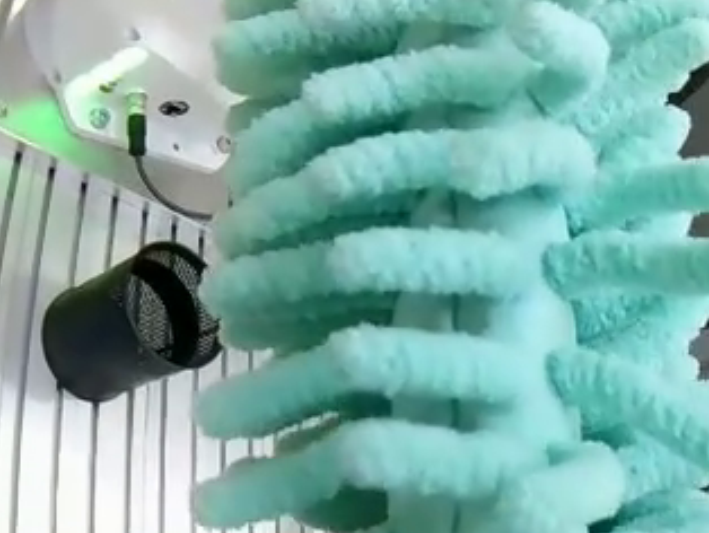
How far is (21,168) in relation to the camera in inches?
18.33

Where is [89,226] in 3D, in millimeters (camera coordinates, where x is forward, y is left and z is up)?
(493, 166, 28)

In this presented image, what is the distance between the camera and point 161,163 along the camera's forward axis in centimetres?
53.1

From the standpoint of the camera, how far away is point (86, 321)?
1.347 feet

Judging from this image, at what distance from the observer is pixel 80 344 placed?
0.416m

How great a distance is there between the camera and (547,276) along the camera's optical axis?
9.0 centimetres

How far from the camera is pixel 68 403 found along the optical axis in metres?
0.447

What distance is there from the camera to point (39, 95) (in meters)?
0.477

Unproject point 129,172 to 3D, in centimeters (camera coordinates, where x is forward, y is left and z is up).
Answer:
(52.2, 14.8, 6.4)

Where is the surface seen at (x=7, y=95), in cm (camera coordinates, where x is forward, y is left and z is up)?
(46.6, 21.2, 10.8)

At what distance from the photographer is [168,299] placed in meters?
0.433

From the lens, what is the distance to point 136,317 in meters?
0.409
